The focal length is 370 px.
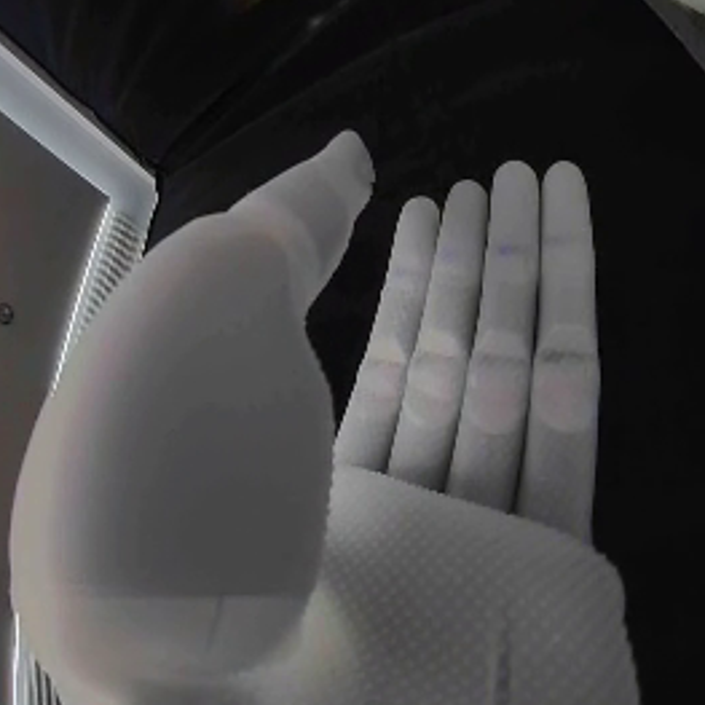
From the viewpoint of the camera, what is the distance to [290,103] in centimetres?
104.4

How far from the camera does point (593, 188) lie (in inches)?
20.26

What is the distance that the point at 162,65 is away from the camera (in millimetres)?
1080

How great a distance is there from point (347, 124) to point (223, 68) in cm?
64.9

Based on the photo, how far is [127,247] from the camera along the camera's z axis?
134.0 centimetres

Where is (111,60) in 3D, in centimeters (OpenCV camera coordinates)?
(-93.8, -90.9, 101.8)

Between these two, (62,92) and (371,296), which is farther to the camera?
(62,92)

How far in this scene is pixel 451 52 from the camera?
740 millimetres

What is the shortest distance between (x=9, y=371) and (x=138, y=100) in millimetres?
1015

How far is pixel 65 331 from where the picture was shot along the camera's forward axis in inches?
41.92

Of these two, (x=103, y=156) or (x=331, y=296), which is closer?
(x=331, y=296)

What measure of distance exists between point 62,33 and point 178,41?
505mm

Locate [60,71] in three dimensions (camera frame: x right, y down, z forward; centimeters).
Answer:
(-121.1, -92.2, 99.4)

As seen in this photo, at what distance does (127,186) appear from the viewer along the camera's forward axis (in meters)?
1.356

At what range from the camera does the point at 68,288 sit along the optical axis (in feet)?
3.567

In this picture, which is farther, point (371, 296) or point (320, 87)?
point (320, 87)

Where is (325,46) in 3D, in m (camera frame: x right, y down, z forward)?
(-0.069, -0.777, 0.982)

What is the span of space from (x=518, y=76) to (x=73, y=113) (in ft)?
5.404

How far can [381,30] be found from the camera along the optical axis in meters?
0.867

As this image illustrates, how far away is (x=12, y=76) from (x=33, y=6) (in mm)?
243

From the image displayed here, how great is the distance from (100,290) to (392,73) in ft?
4.086
